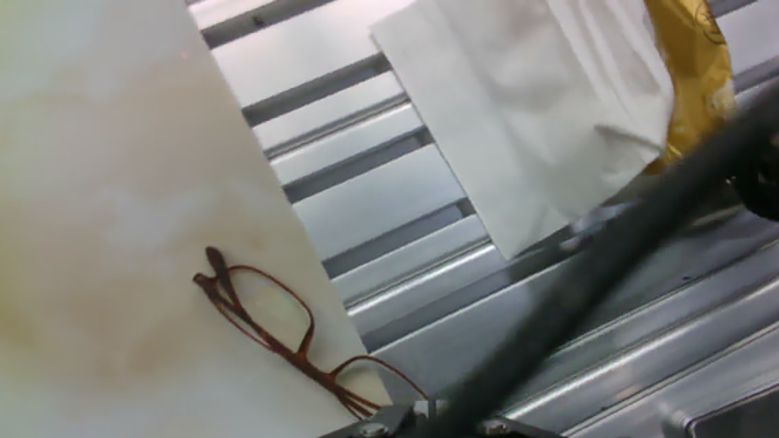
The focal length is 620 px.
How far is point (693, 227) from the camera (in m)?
0.311
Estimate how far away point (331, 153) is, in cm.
28.9
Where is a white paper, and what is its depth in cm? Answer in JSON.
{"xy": [536, 80], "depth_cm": 27.4}
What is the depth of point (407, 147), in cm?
29.5
